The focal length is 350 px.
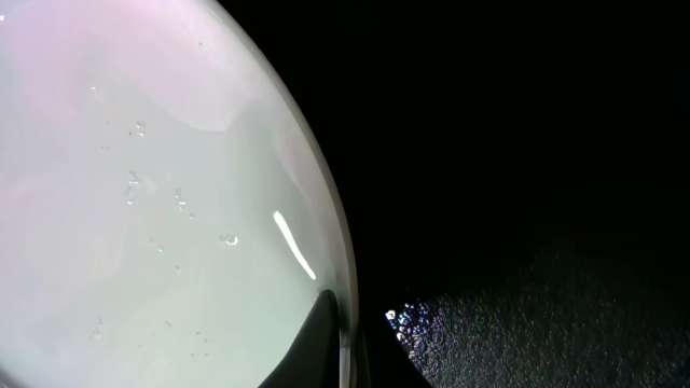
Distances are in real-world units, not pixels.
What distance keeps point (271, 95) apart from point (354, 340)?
0.207 feet

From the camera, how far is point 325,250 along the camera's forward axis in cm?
9.3

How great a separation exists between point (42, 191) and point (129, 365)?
0.067m

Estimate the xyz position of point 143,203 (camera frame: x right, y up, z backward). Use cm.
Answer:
(-5.9, -0.3, -10.3)

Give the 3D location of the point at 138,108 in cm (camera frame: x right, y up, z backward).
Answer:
(-5.5, 2.3, -9.3)

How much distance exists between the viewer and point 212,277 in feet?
0.345

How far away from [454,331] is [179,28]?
0.350 ft

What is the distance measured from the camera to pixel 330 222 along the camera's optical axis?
91 millimetres

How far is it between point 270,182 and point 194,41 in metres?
0.039

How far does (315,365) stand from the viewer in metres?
0.060

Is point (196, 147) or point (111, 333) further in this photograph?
point (111, 333)

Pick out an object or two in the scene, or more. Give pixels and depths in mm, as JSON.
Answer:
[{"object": "round tray", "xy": [162, 194], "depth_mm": 101}, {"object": "plate", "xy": [140, 216], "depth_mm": 104}]

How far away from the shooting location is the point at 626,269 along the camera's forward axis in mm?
82

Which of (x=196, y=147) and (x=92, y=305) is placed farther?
(x=92, y=305)

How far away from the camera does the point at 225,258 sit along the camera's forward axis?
0.335 ft

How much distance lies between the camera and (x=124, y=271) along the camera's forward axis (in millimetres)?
112

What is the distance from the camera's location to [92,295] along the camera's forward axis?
0.118 metres

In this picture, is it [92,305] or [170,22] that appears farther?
[92,305]
